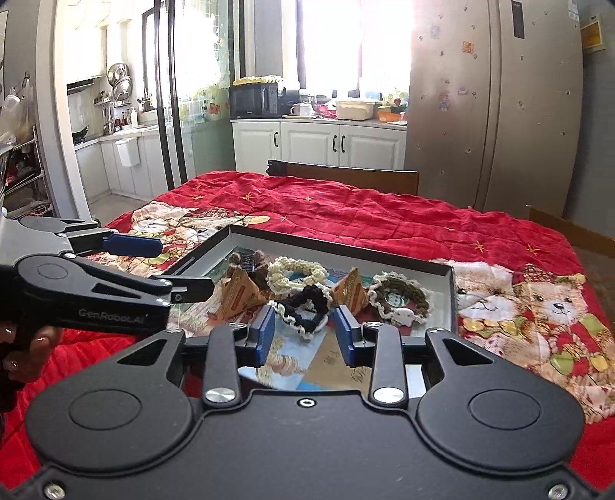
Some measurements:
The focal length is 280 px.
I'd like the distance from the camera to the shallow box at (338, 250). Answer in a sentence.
That's 14.2 inches.
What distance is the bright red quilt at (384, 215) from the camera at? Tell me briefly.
20.1 inches or so.
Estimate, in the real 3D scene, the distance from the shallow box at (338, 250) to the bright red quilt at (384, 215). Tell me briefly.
7.5 inches or so.
